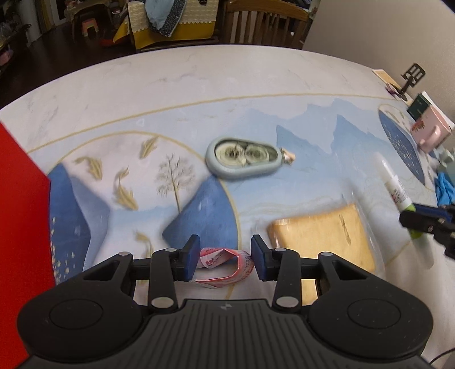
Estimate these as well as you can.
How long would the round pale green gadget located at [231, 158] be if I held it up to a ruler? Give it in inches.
3.1 in.

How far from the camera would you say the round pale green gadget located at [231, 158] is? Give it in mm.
217 mm.

